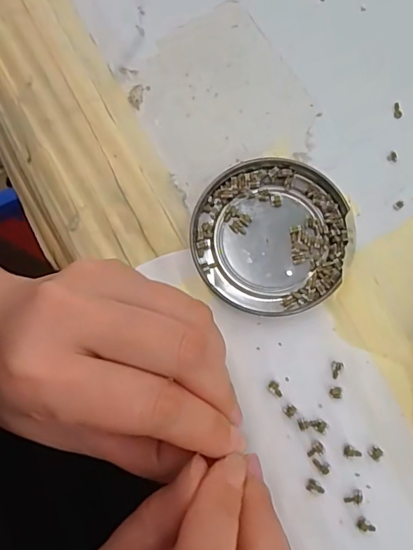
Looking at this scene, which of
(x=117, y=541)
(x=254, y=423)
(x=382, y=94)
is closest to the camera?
(x=117, y=541)

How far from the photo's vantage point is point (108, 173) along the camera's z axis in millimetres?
251

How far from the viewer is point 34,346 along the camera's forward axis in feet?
0.484

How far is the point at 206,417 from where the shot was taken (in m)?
0.164

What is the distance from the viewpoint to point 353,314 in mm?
232

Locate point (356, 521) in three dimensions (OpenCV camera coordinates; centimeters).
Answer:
(6.7, 11.0, 21.2)

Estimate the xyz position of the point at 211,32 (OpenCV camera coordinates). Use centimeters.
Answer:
(0.4, -14.0, 27.3)

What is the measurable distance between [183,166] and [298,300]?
94 millimetres

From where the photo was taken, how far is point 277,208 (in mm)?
247

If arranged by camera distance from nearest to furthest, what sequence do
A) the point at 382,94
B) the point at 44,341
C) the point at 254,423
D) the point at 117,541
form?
1. the point at 44,341
2. the point at 117,541
3. the point at 254,423
4. the point at 382,94

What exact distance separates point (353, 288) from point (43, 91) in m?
0.198

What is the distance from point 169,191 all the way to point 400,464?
0.174 metres

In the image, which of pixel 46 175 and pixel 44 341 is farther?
pixel 46 175

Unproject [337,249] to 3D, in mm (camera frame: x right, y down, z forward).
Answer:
(66, -13, 236)

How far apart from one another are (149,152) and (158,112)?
0.084 ft

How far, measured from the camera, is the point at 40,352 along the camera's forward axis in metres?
0.147

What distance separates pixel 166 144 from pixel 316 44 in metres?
0.104

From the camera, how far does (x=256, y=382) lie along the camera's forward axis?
0.229 m

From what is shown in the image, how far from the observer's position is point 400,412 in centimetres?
22.0

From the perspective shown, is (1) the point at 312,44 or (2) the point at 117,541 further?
(1) the point at 312,44

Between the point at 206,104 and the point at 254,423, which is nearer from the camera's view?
the point at 254,423

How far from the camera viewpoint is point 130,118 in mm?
264

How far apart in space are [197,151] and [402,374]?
0.155 meters
